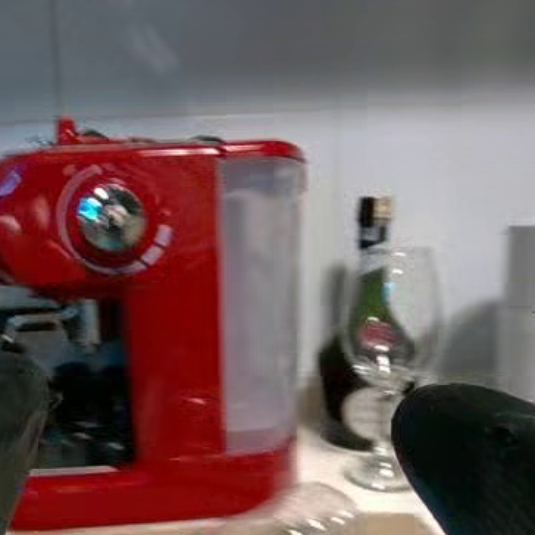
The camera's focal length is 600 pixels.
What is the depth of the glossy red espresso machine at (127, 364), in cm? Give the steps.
Real size: about 26.3 cm
Opposite edges: (127, 140), (127, 522)
Apparent size = 522 - 140 = 382 px
Depth = focal length * real size / apparent size = 600 * 26.3 / 382 = 41.3 cm
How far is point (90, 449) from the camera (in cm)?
46.6
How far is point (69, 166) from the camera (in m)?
0.386
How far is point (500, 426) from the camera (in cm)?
7.5
